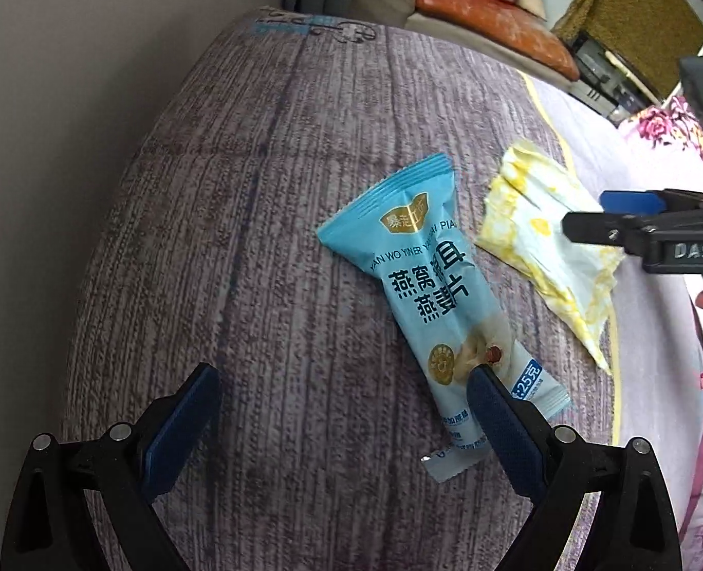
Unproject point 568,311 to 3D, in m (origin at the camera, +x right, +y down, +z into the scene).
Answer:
(0.133, 0.016, 0.161)

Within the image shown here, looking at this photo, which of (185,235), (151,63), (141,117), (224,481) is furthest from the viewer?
(151,63)

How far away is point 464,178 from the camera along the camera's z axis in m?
0.183

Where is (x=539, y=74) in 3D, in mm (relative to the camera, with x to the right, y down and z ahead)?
(638, -699, 740)

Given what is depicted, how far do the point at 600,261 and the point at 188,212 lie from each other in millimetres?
272

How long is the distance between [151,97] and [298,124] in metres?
0.121

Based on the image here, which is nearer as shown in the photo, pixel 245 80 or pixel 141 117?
pixel 141 117

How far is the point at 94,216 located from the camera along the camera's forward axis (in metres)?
0.131

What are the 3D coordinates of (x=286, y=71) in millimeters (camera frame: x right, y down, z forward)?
(-48, -163, 198)

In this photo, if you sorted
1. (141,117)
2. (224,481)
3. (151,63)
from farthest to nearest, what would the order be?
(151,63) > (141,117) > (224,481)

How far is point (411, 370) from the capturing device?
13.7 centimetres

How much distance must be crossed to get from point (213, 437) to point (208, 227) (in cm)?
9.8

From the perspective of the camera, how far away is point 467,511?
117mm

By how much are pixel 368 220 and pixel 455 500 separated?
0.136m

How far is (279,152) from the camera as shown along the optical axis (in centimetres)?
16.4

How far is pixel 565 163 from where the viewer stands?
22.3 cm

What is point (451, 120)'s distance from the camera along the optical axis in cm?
20.7

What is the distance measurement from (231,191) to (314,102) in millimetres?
91

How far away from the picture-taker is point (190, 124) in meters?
0.162

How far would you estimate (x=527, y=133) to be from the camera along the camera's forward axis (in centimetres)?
22.5

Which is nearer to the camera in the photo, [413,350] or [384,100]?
[413,350]

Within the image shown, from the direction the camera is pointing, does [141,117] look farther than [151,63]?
No

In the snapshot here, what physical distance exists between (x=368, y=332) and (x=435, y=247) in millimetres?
48
